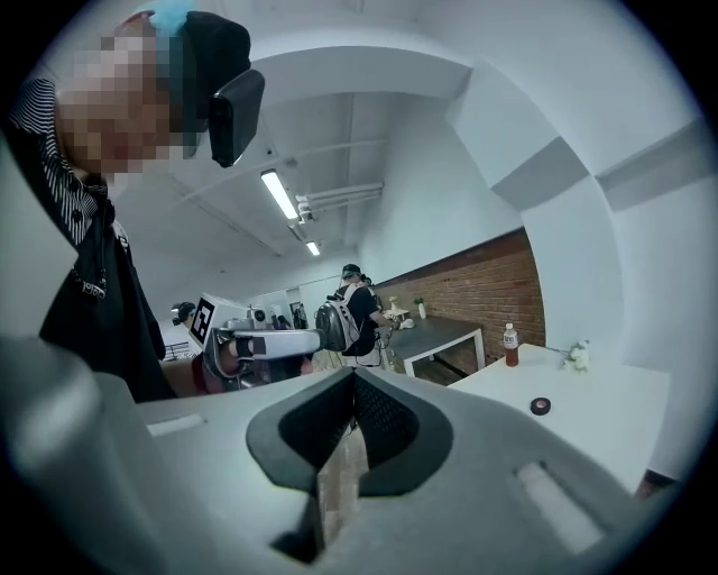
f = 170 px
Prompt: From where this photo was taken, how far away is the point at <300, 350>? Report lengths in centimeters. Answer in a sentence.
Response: The camera is separated from the point at <300, 350> by 16.8 centimeters.

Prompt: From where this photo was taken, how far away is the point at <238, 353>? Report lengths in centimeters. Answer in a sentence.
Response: The camera is separated from the point at <238, 353> by 16.8 centimeters.

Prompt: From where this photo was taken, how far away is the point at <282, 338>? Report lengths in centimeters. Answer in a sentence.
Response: The camera is separated from the point at <282, 338> by 16.8 centimeters.

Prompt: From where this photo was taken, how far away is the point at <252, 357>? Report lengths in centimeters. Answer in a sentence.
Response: The camera is separated from the point at <252, 357> by 16.5 centimeters.

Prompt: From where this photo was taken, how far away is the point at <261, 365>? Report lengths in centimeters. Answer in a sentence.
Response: The camera is separated from the point at <261, 365> by 18.1 centimeters.

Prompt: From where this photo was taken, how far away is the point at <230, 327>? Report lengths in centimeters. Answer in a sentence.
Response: The camera is separated from the point at <230, 327> by 17.9 centimeters.

